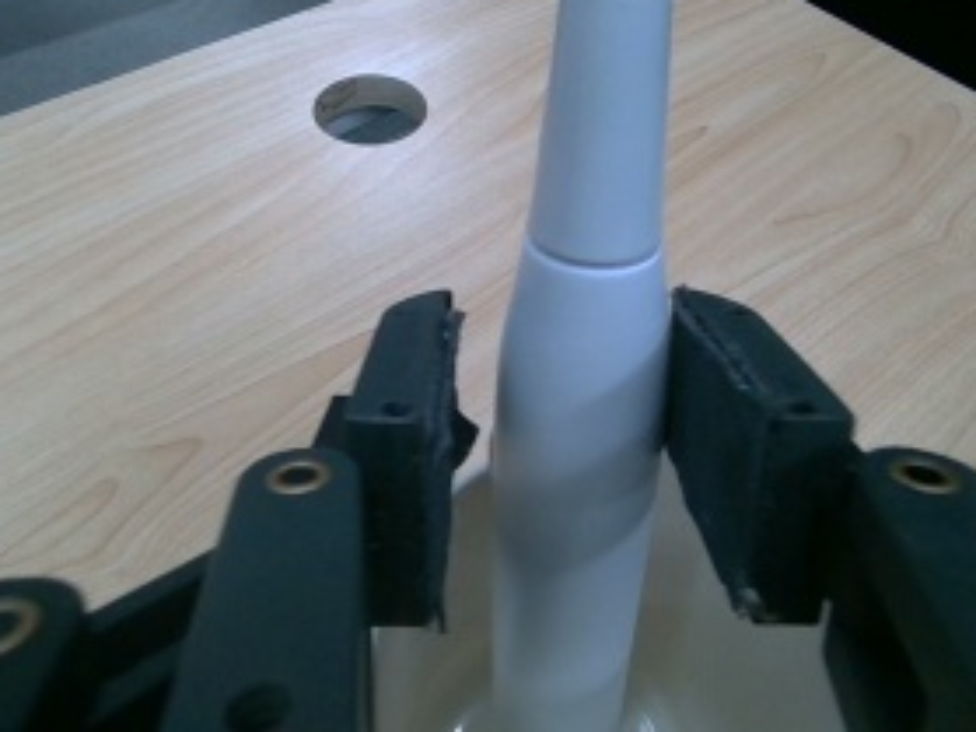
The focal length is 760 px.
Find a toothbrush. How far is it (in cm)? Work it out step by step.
Pixel: (582, 327)
Opposite edges: (513, 305), (670, 317)
Size in pixels = sqrt((670 - 513)^2 + (317 - 305)^2) = 157 px
True size ≈ 1.9 cm
Distance = focal length * true size / size in pixels = 760 * 1.9 / 157 = 9.2 cm
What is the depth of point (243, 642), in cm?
5.1
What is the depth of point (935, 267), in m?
0.292
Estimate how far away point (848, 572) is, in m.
0.070
